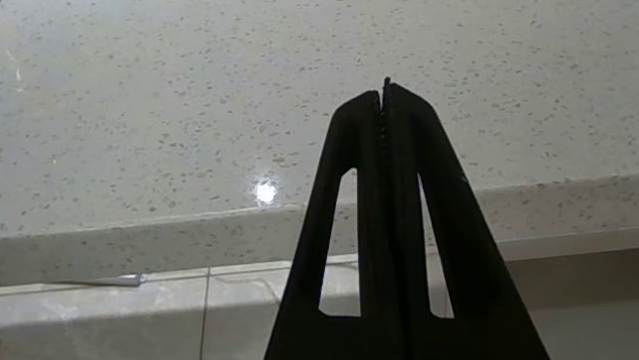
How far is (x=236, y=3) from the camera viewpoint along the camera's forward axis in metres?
0.42

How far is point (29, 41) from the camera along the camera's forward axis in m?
0.42

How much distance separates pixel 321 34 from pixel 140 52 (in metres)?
0.11

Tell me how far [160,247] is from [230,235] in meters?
0.03

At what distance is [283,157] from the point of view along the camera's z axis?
317 millimetres

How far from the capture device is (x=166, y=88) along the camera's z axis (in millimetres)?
367

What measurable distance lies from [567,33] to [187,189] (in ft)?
0.75

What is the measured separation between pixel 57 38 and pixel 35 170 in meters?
0.13

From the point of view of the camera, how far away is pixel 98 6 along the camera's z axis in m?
0.44

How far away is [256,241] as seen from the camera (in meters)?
0.30

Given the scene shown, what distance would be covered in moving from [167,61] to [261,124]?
0.09 meters

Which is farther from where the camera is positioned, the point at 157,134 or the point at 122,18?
the point at 122,18

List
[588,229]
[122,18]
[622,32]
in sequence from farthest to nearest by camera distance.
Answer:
[122,18], [622,32], [588,229]

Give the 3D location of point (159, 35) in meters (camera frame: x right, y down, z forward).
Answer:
(-0.101, -0.092, 0.408)

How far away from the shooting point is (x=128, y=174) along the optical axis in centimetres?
32.1

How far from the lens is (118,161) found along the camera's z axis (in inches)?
12.95

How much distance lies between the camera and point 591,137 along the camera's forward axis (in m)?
0.31

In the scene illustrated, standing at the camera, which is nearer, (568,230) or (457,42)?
(568,230)

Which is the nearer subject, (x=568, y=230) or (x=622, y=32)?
(x=568, y=230)

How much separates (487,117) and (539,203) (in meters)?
0.05

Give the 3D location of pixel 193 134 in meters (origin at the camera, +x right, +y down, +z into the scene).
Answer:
(-0.065, -0.024, 0.336)

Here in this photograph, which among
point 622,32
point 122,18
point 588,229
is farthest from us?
point 122,18

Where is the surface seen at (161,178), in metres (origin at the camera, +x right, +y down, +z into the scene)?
(-0.076, -0.001, 0.316)
